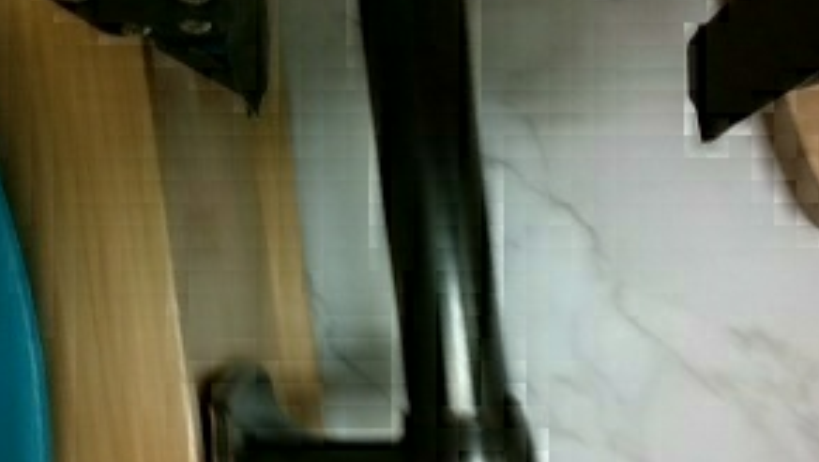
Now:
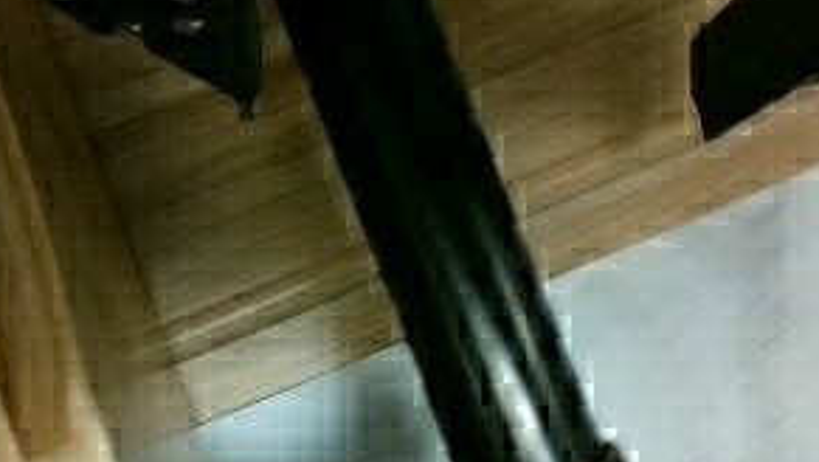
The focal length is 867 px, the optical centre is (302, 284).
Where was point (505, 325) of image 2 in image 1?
moved
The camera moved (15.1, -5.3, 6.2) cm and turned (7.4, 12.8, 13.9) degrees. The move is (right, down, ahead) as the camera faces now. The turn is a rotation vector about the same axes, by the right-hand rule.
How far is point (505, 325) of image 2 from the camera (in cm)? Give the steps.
In image 1: it moved, so can't triangulate
Depth by eye ≈ 13.7 cm
